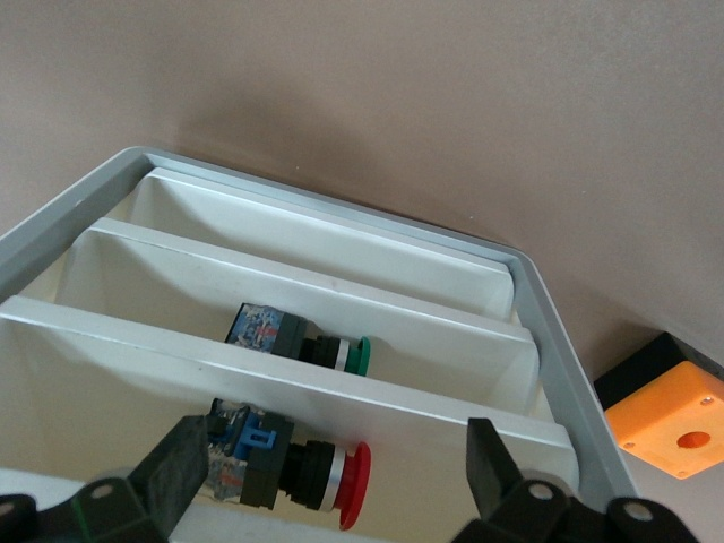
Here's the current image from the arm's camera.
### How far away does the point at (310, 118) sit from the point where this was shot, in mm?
277 mm.

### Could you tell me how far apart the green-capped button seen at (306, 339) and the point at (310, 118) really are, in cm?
13.9 cm.

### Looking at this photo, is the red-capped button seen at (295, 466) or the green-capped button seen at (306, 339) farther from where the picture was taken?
The green-capped button.

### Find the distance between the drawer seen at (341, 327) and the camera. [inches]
10.1 in.

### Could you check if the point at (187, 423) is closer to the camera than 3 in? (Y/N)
N.

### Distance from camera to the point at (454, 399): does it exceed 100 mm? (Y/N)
Y.

